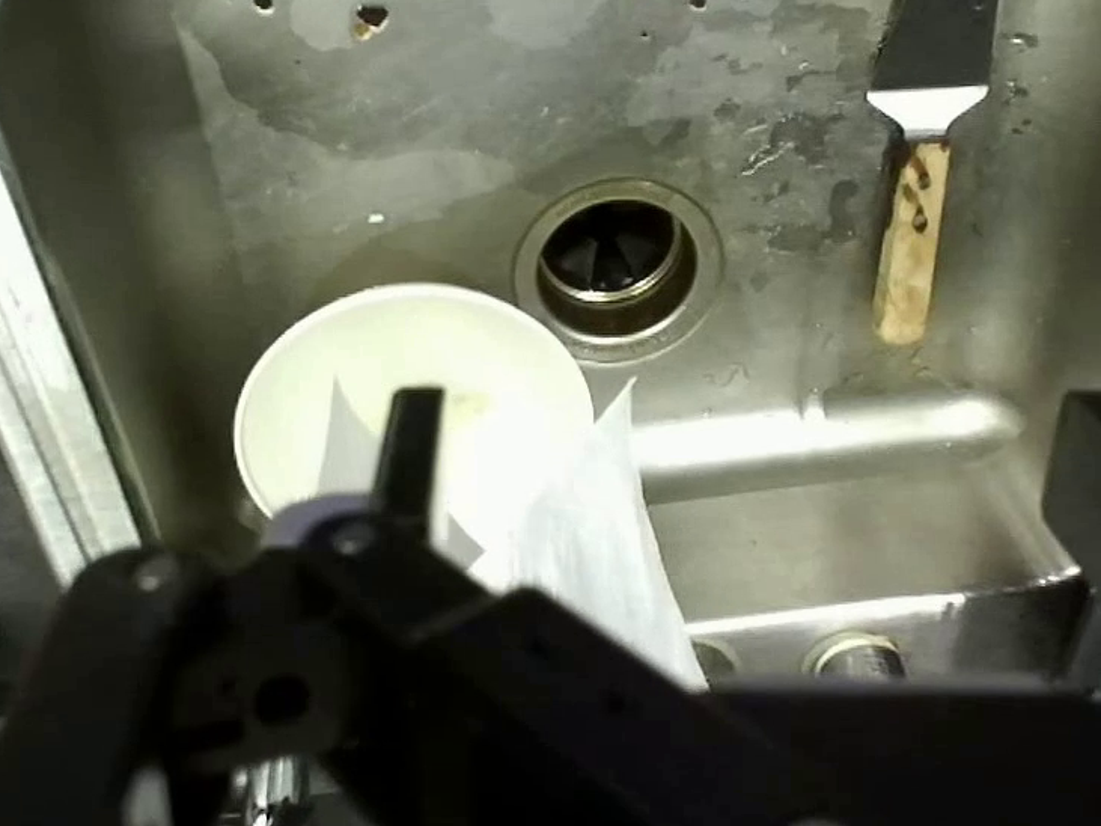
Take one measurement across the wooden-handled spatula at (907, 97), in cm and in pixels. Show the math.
Physical size ~ 4.8 cm
Edge pixels: (871, 88), (963, 113)
Apparent size = sqrt((963 - 871)**2 + (113 - 88)**2) = 95 px
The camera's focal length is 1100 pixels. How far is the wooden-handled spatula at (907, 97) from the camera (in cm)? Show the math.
Depth = focal length * physical size / apparent size = 1100 * 4.8 / 95 = 55.6 cm
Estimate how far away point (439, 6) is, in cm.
50.3
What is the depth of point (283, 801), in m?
0.527
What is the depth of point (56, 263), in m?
0.414
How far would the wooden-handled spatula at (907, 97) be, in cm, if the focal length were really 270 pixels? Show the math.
Depth = focal length * physical size / apparent size = 270 * 4.8 / 95 = 13.6 cm
